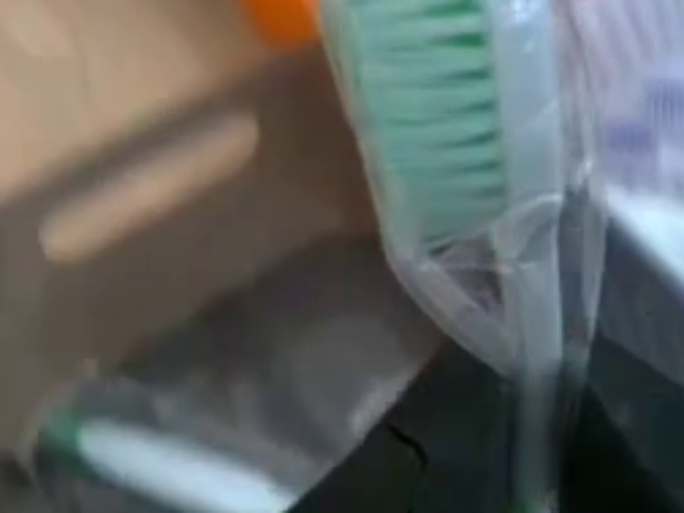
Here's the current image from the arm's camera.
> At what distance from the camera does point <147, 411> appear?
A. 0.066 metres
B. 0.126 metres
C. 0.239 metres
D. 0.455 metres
C
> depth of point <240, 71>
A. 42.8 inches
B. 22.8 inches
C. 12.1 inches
C
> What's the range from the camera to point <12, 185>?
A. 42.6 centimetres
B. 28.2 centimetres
B
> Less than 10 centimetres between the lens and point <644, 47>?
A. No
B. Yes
A
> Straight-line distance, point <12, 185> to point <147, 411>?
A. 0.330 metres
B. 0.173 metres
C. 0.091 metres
C
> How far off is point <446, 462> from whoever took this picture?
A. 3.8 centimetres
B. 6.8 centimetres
B
